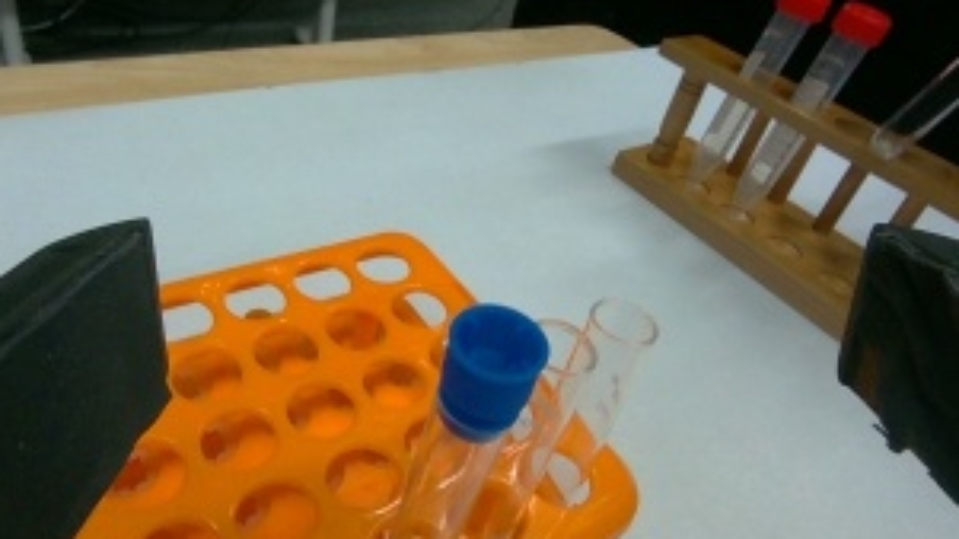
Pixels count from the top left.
### Judging by the image, how wide do you think the blue cap at <495, 361> is? Tell me briefly.
Just about 1.5 cm.

### Depth reading at the blue cap at <495, 361>? Tell me briefly.
Roughly 11.0 cm from the viewpoint.

### Figure out the length of the blue cap at <495, 361>. Tell me briefly.
2.2 cm.

### What depth does the camera see the wooden test-tube rack at <785, 243> at? Answer in a sentence.
I'd say 36.0 cm.

